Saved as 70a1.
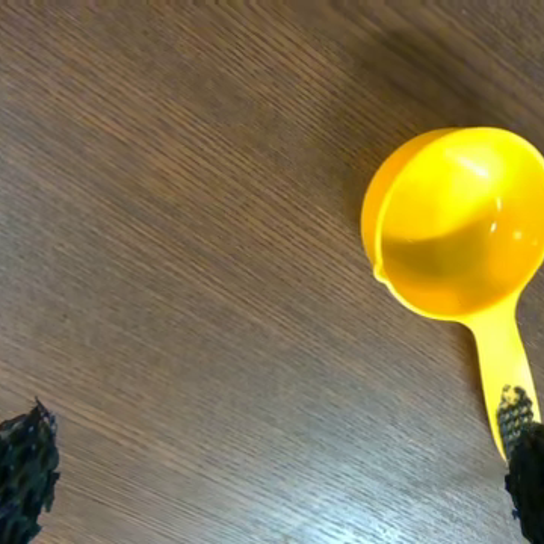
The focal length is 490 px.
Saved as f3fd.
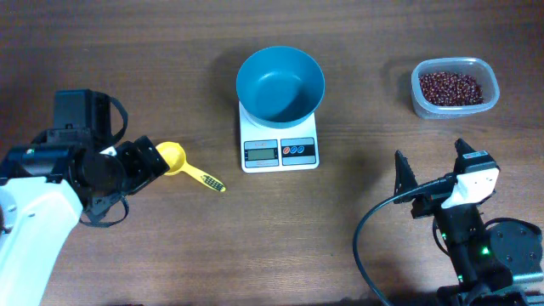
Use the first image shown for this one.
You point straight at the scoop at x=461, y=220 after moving 66 mm right and 6 mm up.
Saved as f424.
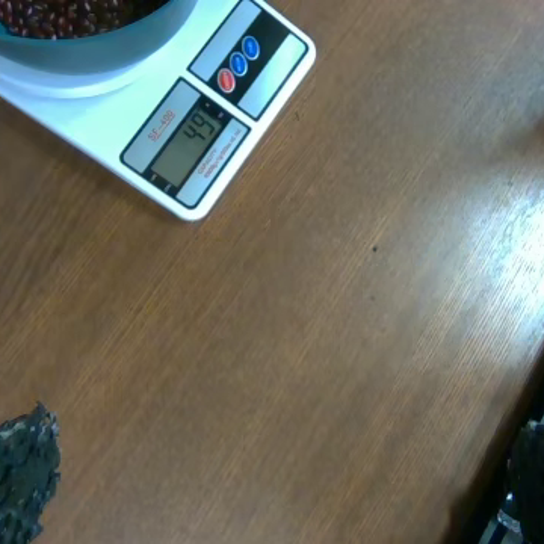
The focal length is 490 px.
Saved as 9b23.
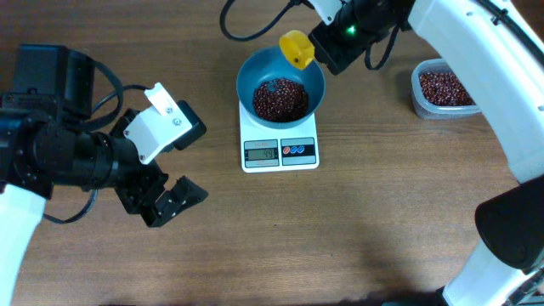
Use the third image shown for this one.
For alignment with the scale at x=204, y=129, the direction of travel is left.
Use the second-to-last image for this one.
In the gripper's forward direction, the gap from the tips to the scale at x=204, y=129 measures 253 mm.
